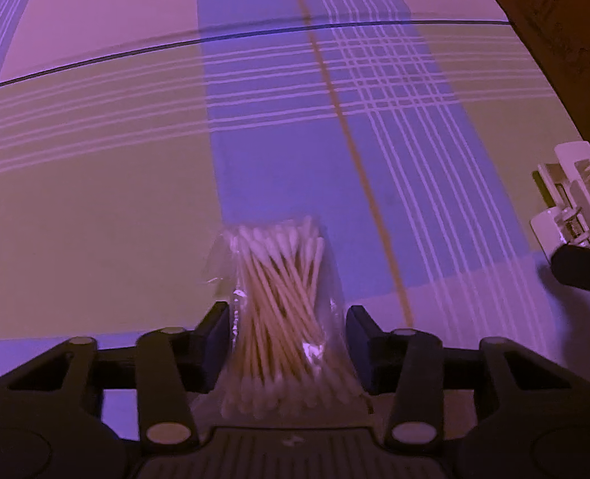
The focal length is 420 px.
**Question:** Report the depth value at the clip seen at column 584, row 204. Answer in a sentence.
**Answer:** Along the camera's viewing axis, the clip seen at column 584, row 204 is 17 cm out.

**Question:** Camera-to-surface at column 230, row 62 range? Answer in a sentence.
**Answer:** In this image, the depth of the surface at column 230, row 62 is roughly 23 cm.

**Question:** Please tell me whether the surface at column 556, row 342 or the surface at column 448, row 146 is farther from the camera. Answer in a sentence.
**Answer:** Measured from the camera, the farther of the surface at column 556, row 342 and the surface at column 448, row 146 is the surface at column 448, row 146.

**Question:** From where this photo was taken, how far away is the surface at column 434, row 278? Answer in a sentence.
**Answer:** The surface at column 434, row 278 lies at roughly 18 cm from the camera.

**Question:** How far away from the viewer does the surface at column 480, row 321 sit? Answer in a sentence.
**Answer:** The surface at column 480, row 321 lies at roughly 18 cm from the camera.

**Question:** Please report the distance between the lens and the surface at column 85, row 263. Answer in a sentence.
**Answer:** The surface at column 85, row 263 is at a depth of 18 cm.

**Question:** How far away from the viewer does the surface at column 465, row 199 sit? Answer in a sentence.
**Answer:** The surface at column 465, row 199 is at a depth of 20 cm.

